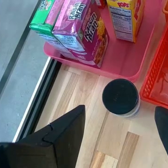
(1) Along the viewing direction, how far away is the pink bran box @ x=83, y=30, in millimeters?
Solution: About 217 mm.
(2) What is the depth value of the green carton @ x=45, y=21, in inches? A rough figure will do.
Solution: Around 9 in.
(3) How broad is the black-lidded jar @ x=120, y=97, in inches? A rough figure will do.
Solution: roughly 2 in
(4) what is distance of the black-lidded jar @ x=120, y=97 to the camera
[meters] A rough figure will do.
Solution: Somewhere near 0.18 m.
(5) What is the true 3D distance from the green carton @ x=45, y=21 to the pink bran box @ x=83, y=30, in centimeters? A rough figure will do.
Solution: Estimated: 6 cm.
